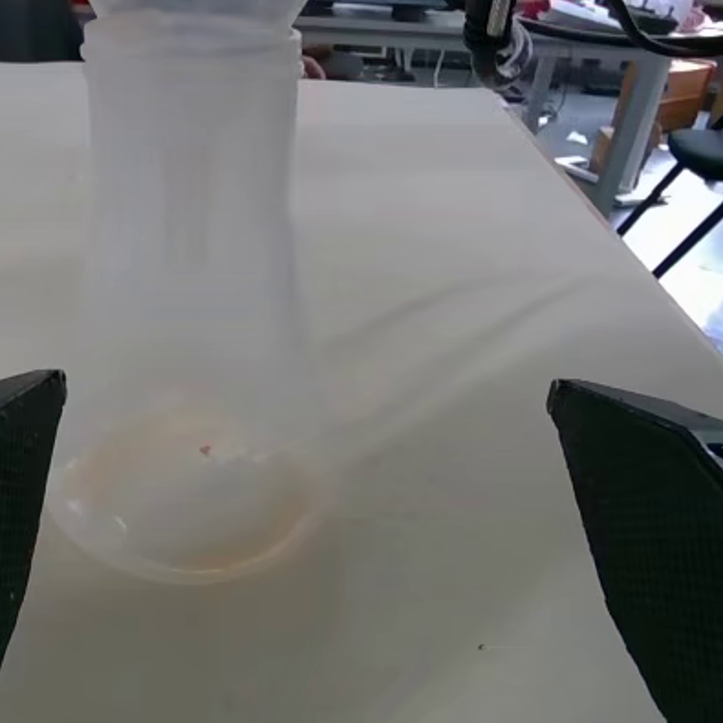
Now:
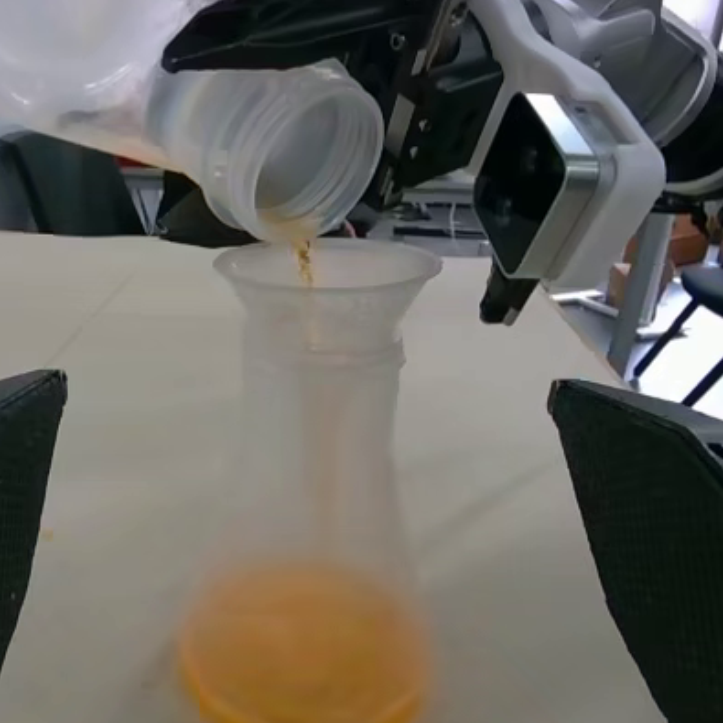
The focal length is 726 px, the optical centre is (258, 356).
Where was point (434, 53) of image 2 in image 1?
out of view
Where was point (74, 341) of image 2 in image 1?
[5, 183]
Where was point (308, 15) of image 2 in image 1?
out of view
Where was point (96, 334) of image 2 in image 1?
[30, 175]
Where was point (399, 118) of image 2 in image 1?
out of view
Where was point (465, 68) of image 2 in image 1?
out of view
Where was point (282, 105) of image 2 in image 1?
out of view
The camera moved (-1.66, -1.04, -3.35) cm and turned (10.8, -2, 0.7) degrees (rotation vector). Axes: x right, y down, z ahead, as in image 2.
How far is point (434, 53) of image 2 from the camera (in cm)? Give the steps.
In image 1: out of view, so can't triangulate
Estimated depth ≈ 18.7 cm
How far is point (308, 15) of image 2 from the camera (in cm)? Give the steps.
In image 1: out of view, so can't triangulate
Estimated depth ≈ 17.9 cm
